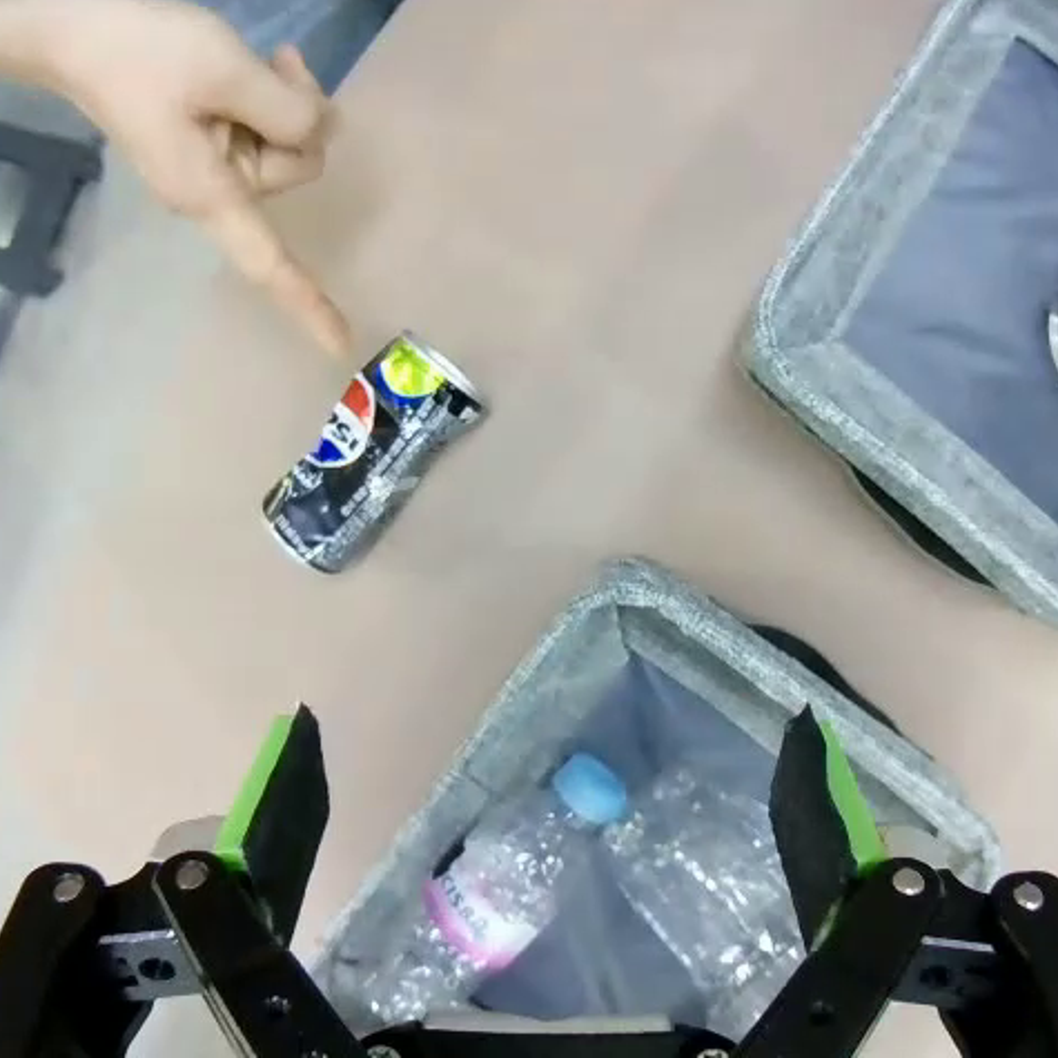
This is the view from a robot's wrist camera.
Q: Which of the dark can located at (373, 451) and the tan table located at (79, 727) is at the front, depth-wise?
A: The dark can
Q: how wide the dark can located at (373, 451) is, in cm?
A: About 5 centimeters
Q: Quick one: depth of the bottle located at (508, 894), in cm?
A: About 37 centimeters
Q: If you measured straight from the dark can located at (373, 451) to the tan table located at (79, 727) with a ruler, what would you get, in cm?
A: About 26 centimeters
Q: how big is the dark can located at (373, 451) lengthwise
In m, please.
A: About 0.12 meters
